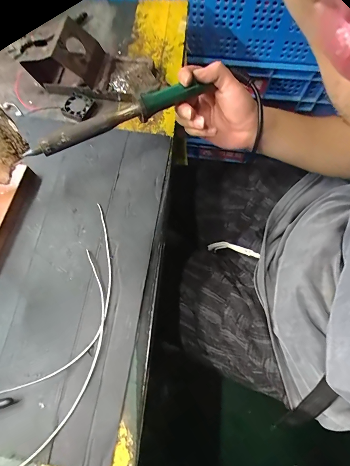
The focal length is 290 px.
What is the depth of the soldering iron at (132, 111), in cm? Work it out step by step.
Edges: (21, 157), (211, 84)
Real size across the line of sight: about 23.8 cm
Size in pixels = sqrt((211 - 21)^2 + (157 - 84)^2) = 204 px
Depth = focal length * real size / size in pixels = 290 * 23.8 / 204 = 33.8 cm
